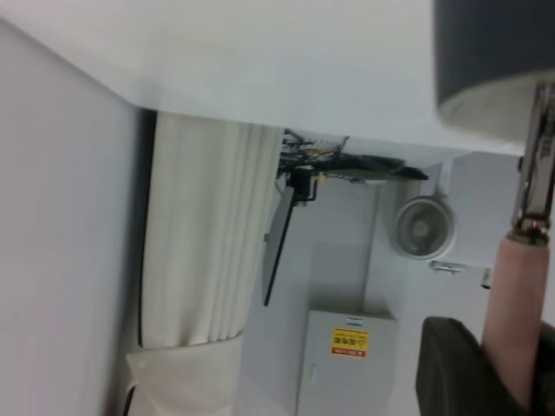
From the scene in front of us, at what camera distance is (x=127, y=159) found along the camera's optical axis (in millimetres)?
694

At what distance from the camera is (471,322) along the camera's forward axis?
9.780 feet

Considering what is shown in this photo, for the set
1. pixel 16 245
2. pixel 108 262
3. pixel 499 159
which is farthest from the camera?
pixel 499 159

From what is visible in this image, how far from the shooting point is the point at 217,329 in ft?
2.518

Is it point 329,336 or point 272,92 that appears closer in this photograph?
point 272,92

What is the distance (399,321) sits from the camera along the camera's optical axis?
3013mm

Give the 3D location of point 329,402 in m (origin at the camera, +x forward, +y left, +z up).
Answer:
(3.031, -0.325, -1.086)

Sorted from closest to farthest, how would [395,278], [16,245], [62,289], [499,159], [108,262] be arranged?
[16,245], [62,289], [108,262], [499,159], [395,278]

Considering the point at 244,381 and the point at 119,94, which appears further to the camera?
the point at 244,381

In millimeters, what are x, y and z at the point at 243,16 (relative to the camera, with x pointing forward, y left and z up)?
(317, 18, 117)

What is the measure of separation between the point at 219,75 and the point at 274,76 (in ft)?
0.169

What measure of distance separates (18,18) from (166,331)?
0.477 meters

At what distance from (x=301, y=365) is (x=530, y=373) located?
3078mm

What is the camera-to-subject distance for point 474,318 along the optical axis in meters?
2.979

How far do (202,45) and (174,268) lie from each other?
1.308 feet

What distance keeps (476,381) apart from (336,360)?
306.1 centimetres

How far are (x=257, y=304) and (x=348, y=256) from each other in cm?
59.5

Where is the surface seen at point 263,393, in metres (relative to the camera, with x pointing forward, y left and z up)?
(3.090, 0.057, -1.053)

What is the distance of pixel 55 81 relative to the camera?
47.6cm

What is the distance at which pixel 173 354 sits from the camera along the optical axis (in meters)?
0.747

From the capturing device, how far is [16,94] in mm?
421

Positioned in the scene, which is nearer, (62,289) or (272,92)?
(272,92)

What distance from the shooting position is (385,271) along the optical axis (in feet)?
9.926
